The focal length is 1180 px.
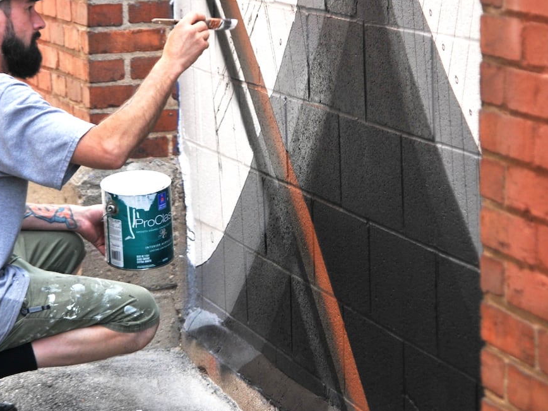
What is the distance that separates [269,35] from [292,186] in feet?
1.67

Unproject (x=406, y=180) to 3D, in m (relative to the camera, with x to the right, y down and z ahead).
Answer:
(0.36, -0.07, 3.22)

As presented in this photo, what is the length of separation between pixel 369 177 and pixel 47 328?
122 cm

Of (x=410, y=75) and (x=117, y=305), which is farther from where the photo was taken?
(x=117, y=305)

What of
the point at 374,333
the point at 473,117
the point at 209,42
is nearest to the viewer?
the point at 473,117

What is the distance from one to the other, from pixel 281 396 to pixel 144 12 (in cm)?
166

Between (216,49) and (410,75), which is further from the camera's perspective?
(216,49)

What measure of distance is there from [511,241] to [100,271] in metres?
2.89

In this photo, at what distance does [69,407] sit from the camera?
4.34 metres

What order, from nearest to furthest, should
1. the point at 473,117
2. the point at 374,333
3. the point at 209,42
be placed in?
the point at 473,117 < the point at 374,333 < the point at 209,42

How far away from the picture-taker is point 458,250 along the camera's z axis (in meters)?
3.01

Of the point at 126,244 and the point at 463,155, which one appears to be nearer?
the point at 463,155

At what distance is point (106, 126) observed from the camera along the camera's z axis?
140 inches

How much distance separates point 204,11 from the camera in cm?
444

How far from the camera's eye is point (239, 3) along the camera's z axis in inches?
164

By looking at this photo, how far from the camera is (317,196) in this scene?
3.74 meters

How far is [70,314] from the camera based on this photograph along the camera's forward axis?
3904mm

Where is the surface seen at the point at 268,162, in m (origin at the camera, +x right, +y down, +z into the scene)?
(-0.02, -0.15, 4.05)

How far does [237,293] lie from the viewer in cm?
449

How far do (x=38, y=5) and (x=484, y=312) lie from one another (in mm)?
3359

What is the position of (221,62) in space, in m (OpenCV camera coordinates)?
(-0.19, -0.53, 4.33)

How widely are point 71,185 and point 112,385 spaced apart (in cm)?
87

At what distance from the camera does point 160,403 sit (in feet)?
14.5
